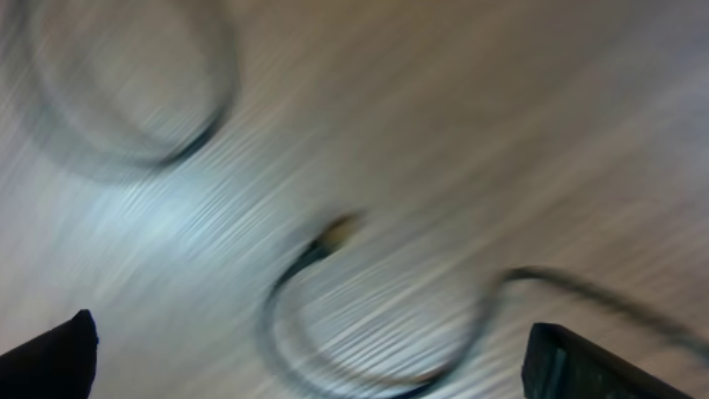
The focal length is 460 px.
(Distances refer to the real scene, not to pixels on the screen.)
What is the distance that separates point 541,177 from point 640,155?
4.4 cm

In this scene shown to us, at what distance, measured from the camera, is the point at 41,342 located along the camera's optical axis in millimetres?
75

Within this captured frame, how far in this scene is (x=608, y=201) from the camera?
0.761ft

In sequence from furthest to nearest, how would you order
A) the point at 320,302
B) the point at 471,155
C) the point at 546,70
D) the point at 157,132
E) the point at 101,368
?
the point at 101,368 → the point at 320,302 → the point at 157,132 → the point at 471,155 → the point at 546,70

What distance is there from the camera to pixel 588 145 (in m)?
0.22

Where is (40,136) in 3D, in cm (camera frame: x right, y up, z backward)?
(-20.5, 4.0, -27.7)

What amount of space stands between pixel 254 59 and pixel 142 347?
0.748 ft

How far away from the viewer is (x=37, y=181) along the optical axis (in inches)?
11.43

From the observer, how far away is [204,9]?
0.757 feet

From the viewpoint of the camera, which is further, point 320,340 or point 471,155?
point 320,340

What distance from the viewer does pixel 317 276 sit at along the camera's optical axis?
277 millimetres

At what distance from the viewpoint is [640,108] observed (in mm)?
214

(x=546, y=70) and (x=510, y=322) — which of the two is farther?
(x=510, y=322)

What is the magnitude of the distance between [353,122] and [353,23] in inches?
1.97

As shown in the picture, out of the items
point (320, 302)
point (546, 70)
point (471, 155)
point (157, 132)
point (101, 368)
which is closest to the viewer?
point (546, 70)

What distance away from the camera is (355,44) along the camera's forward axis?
0.737 ft

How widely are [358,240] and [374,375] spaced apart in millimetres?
94

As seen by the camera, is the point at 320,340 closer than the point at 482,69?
No

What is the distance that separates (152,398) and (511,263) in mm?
281

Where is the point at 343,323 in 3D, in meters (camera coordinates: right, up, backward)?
(-0.008, -0.077, -0.286)

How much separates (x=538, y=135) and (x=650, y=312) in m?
0.11

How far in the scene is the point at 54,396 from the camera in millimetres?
78

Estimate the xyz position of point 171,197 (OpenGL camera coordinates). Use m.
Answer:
(-0.114, 0.001, -0.276)
